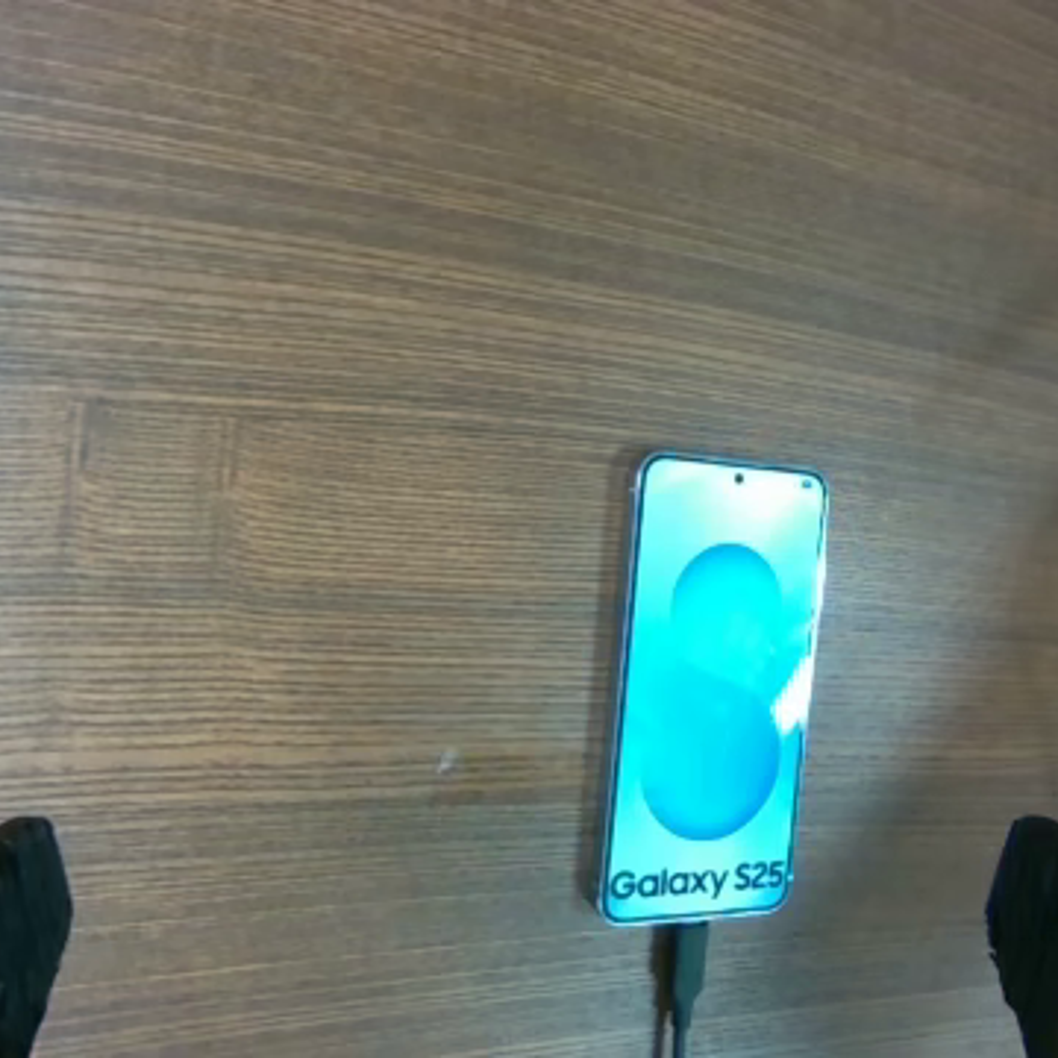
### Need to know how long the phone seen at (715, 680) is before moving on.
0.145 meters

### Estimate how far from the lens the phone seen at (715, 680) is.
0.302 meters

